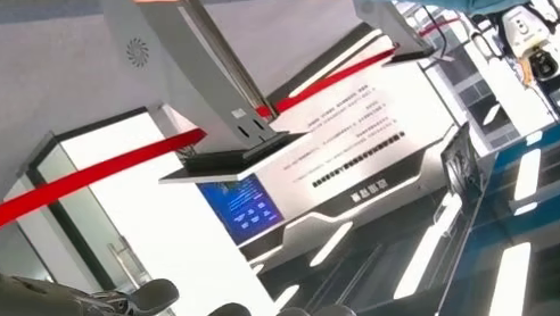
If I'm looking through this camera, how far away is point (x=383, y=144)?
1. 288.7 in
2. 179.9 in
1
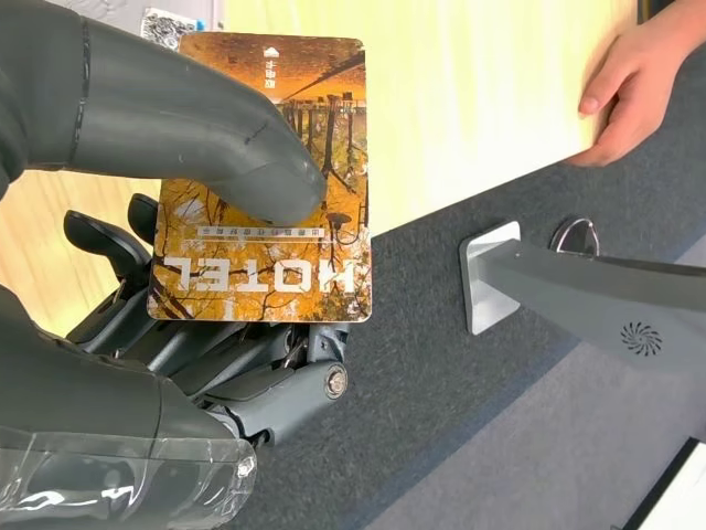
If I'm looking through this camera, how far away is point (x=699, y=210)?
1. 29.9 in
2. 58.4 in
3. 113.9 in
3
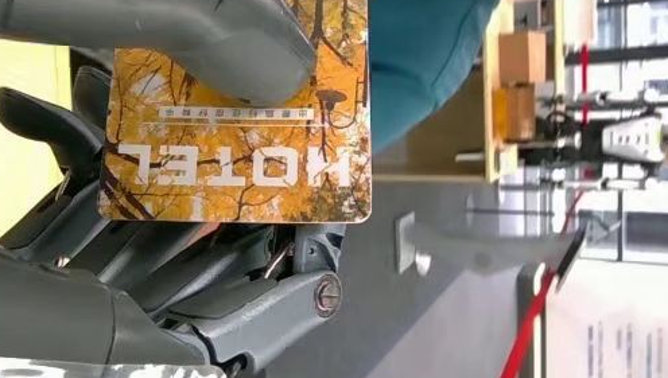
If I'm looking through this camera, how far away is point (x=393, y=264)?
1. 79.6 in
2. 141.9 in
2
